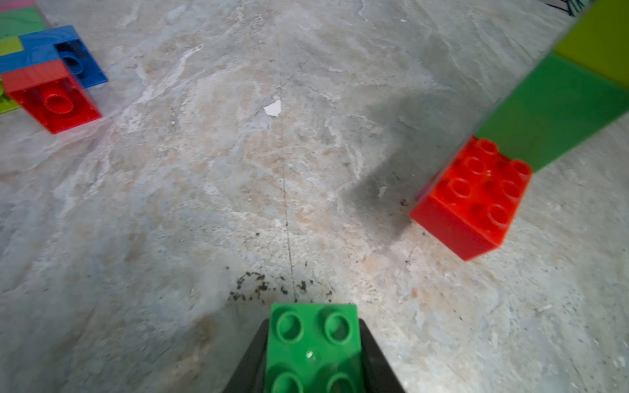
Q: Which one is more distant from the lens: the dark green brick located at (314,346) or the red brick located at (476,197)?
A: Checking the dark green brick located at (314,346) against the red brick located at (476,197), the farther from the camera turns out to be the red brick.
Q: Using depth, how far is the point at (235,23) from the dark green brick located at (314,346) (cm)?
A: A straight line from the point at (235,23) to the dark green brick located at (314,346) would be 30.9 centimetres long.
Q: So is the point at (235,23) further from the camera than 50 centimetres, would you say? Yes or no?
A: no
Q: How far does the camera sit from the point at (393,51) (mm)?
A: The distance between the lens and the point at (393,51) is 262 millimetres.
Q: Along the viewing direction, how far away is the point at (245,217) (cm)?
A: Seen from the camera, the point at (245,217) lies at a depth of 14.2 centimetres.
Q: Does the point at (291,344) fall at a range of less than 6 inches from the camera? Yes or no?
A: yes
